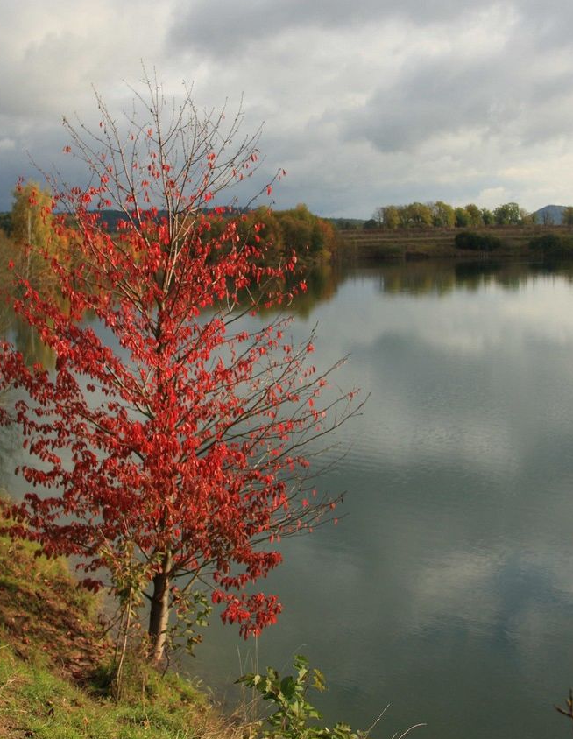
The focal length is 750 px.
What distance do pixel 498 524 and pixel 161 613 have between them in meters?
6.25

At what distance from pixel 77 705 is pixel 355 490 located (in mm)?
7980

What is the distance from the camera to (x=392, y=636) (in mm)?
8778

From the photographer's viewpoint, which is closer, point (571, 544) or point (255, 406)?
point (255, 406)

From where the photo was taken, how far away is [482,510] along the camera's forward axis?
12377 mm

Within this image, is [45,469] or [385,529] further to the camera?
[45,469]

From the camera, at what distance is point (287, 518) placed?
7.83m

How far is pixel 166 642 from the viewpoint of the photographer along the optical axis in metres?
7.74

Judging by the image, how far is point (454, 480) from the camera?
1373cm

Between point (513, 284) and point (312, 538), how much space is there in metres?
49.9

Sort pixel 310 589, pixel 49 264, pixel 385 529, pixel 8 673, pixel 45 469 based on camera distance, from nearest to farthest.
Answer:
pixel 8 673 → pixel 49 264 → pixel 310 589 → pixel 385 529 → pixel 45 469

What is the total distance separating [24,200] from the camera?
38.5 metres

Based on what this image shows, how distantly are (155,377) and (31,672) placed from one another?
2.89m

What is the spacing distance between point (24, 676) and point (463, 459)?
1066 cm

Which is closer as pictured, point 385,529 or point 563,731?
point 563,731

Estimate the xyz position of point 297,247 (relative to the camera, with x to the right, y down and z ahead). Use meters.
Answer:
(1.11, -12.37, 76.21)

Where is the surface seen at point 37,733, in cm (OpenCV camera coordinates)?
(-159, 232, 479)

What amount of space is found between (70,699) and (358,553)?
5.81 m

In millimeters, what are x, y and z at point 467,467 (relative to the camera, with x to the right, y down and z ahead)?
(3480, 1879, 14479)

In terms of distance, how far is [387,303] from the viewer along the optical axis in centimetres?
4486

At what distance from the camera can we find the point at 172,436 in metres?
6.77

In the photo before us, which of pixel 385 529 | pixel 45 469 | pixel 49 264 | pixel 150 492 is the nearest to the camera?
pixel 150 492

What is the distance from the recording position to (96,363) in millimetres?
6931
